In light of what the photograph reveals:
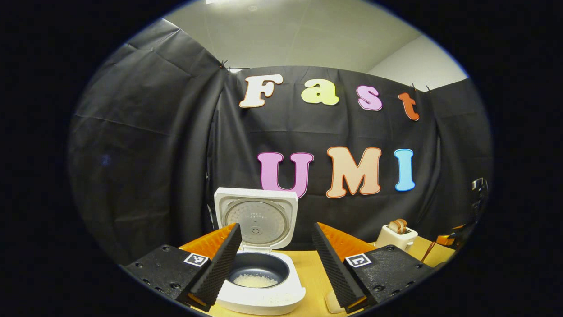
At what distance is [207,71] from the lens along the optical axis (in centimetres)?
67.1

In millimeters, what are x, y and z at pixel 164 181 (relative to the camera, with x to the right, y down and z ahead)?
(-495, 109, 456)

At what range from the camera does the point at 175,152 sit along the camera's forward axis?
526 mm

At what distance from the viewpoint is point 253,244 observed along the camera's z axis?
0.397 meters

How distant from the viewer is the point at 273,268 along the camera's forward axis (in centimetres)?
34.0

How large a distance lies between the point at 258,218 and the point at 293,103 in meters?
0.728

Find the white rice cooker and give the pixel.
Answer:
(261, 286)

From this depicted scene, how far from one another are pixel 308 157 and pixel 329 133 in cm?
18.6

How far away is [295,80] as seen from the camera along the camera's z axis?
0.835 m

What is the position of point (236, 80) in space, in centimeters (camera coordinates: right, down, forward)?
(-33.7, -67.8, 91.9)

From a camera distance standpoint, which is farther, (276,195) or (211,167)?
(211,167)

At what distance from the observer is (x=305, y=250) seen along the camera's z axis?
2.194ft

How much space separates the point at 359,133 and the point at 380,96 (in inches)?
15.47

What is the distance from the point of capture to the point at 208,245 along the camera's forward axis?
86mm

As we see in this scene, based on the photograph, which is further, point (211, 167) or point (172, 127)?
point (211, 167)

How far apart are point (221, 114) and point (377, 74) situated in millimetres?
2137

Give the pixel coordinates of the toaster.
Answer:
[396, 236]

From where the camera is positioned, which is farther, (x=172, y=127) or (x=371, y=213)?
(x=371, y=213)

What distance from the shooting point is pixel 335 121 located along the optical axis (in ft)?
2.422
